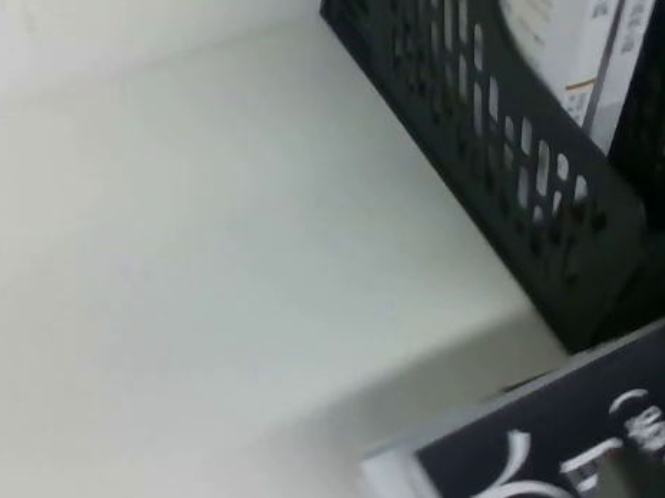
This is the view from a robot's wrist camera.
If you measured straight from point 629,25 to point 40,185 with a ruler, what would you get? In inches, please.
12.2 in

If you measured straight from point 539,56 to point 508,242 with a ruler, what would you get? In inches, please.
4.0 in

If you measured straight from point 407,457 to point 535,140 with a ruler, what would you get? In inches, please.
5.8 in

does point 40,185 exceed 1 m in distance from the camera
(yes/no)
No

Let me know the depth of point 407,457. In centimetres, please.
31.4 cm

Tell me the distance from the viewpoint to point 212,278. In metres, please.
0.444 m

